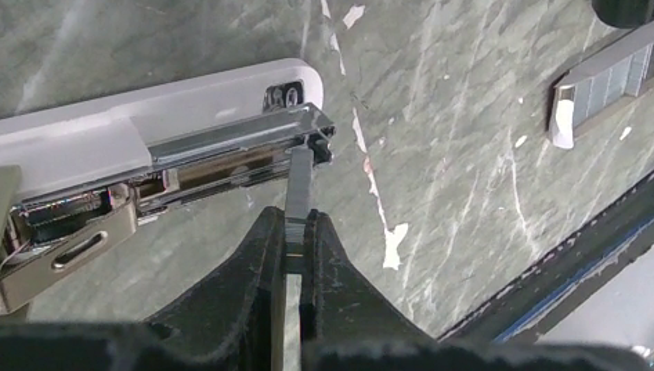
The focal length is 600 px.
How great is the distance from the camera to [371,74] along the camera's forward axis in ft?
0.700

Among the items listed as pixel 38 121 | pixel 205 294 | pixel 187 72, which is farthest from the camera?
pixel 187 72

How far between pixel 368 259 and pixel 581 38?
14.4 centimetres

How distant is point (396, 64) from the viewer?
0.713 feet

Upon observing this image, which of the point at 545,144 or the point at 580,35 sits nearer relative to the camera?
the point at 580,35

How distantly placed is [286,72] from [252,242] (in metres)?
0.081

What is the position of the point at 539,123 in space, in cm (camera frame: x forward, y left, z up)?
(30.0, -10.8, 3.1)

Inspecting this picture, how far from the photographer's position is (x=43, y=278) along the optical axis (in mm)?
133

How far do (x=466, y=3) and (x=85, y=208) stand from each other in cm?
15.2

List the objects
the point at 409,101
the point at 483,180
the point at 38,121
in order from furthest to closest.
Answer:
the point at 483,180 → the point at 409,101 → the point at 38,121

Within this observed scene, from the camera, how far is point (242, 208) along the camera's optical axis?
0.219 metres

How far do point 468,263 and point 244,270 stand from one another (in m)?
0.267

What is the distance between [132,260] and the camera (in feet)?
0.672

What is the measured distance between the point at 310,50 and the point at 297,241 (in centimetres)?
9.0

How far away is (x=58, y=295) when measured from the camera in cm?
19.6

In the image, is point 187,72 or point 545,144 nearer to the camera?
point 187,72

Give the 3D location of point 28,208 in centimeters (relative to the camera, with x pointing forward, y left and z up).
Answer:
(13.7, 6.9, -0.5)

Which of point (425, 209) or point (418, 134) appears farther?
point (425, 209)

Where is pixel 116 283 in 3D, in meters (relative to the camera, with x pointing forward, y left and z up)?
(0.207, 0.072, -0.033)

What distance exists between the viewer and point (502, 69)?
0.256 m

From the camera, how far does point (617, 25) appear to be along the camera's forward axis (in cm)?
24.8

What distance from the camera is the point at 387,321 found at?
8.2 cm

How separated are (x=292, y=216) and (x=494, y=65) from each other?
152mm
